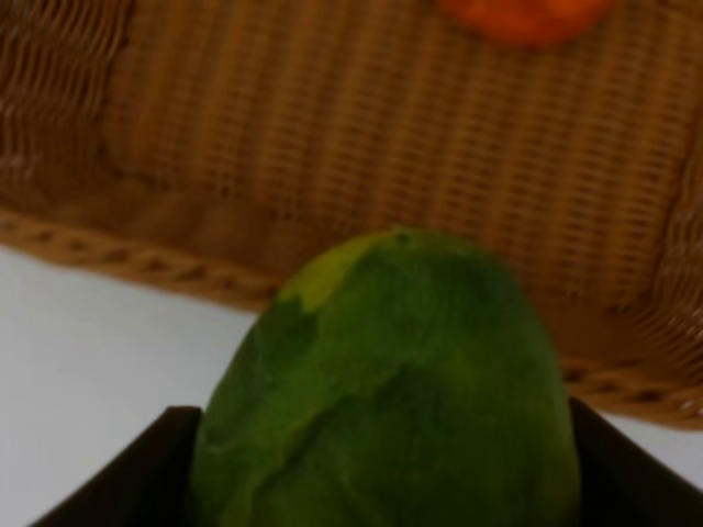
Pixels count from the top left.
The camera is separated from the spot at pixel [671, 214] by 28.4 centimeters.
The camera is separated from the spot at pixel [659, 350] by 25.0 centimeters.
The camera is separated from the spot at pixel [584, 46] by 28.5 centimeters.
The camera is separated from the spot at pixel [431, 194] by 27.7 centimeters.
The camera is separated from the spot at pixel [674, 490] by 9.8 centimeters.
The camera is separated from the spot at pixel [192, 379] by 28.0 centimeters.
